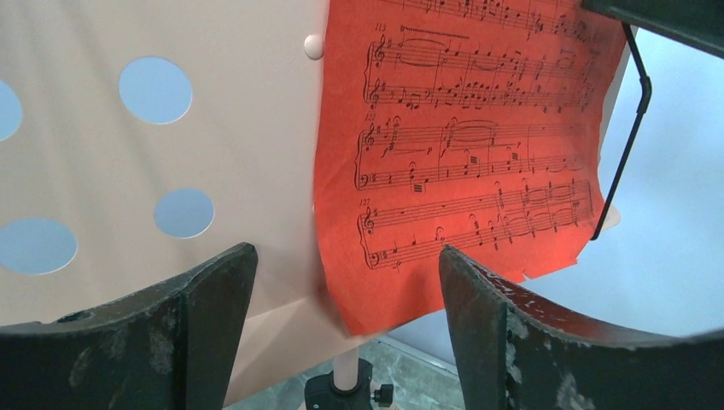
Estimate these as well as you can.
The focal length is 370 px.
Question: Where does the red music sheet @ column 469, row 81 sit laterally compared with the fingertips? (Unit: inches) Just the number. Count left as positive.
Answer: -2.2

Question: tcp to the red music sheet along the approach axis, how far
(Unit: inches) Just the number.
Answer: 2.8

